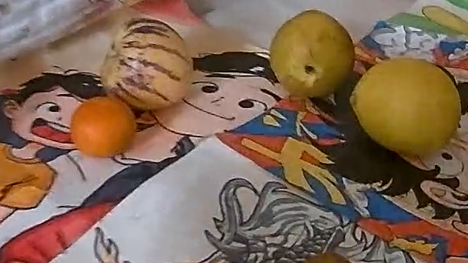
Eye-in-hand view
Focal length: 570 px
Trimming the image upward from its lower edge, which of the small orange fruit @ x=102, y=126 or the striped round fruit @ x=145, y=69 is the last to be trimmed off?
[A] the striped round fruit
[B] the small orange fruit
[A] the striped round fruit
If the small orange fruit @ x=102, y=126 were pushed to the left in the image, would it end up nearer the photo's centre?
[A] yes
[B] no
[B] no
